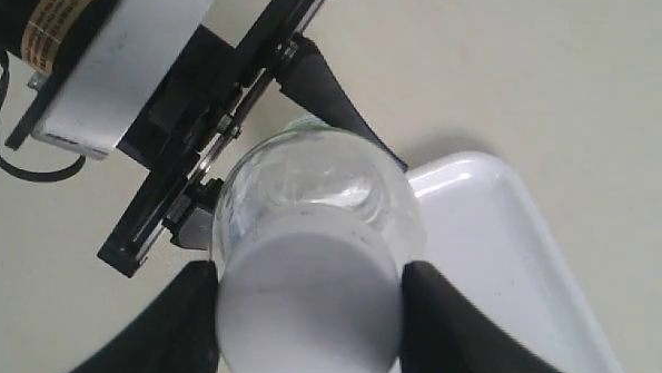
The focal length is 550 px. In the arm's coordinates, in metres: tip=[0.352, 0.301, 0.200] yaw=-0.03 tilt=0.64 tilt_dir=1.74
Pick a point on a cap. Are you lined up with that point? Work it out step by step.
Cap: at (306, 317)
Where the gripper would land, going straight down: (351, 303)
Gap right in the picture ≈ 0.001 m
Gap up in the picture ≈ -0.002 m
Picture right, in the arm's axes = (cos(yaw), sin(yaw)) = (cos(-0.03), sin(-0.03)) = (1.000, -0.030)
Picture up, in the arm's axes = (-sin(yaw), cos(yaw)) = (0.030, 1.000)
Move = gap right * picture right + gap up * picture up = 0.001 * (1.000, -0.030) + (-0.002) * (0.030, 1.000) = (0.001, -0.002) m
Target = tip + move = (0.352, 0.301) + (0.001, -0.002) = (0.353, 0.299) m
Length of the move = sqrt(0.001^2 + (-0.002)^2) = 0.002 m
Lined up (within 0.02 m)? 0.002 < 0.02, so yes
